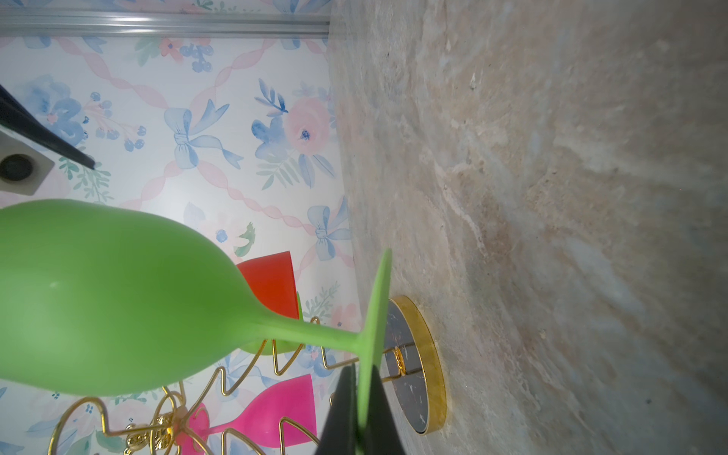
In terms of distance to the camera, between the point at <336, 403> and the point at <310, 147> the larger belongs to the point at <310, 147>.
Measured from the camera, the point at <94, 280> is 0.091 m away.
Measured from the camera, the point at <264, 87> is 0.674 m away.
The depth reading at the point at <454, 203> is 0.212 m.
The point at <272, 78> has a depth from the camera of 0.678 m.
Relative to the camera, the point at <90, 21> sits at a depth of 0.569 m.
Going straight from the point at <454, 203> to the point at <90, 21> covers 0.873 m.
